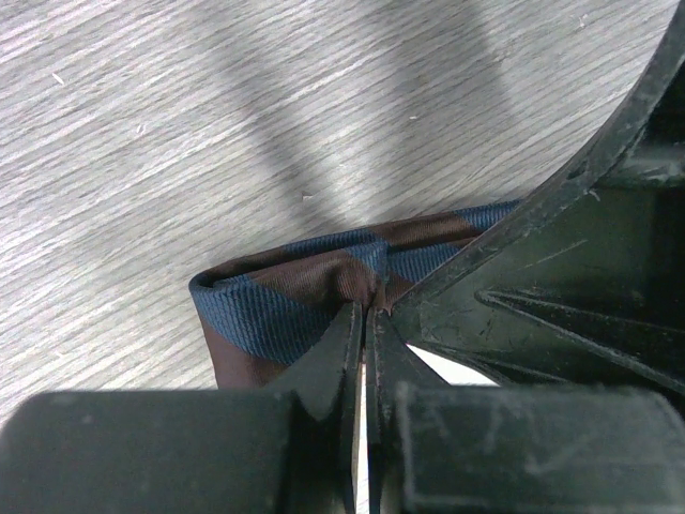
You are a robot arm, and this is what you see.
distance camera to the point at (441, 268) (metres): 0.116
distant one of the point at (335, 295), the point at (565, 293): point at (335, 295)
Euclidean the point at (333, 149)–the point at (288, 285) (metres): 0.051
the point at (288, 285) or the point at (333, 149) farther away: point at (333, 149)
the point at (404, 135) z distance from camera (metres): 0.159
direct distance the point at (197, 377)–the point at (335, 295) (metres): 0.062
